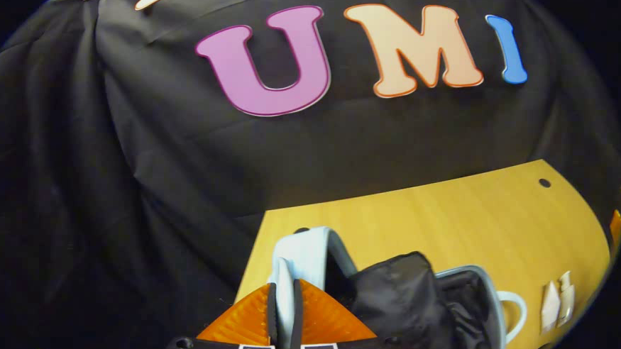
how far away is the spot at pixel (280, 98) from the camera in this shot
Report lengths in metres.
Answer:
0.403m, roughly.
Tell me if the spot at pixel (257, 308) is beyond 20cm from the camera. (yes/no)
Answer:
No.
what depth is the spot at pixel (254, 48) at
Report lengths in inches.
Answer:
I'd estimate 13.5in.
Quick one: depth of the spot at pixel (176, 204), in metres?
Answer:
About 0.603m.
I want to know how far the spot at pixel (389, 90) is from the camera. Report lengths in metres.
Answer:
Looks like 0.386m.
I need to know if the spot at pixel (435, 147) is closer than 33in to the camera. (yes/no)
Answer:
Yes.
